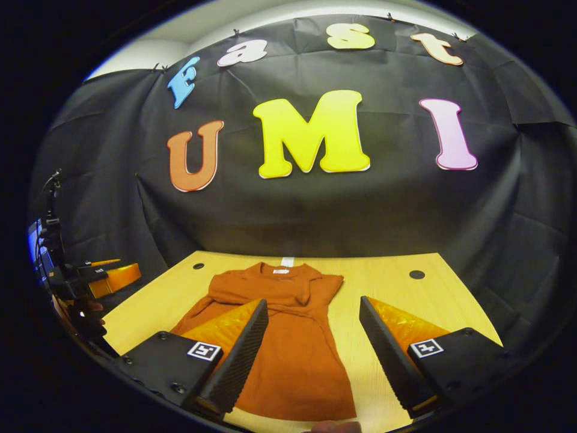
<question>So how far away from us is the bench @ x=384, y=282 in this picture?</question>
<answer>Roughly 512 mm from the viewpoint.</answer>
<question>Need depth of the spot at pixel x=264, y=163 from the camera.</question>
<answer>Looks like 633 mm.</answer>
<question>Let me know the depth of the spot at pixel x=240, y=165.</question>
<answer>About 664 mm.</answer>
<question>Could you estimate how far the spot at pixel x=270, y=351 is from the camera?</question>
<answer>Somewhere near 321 mm.</answer>
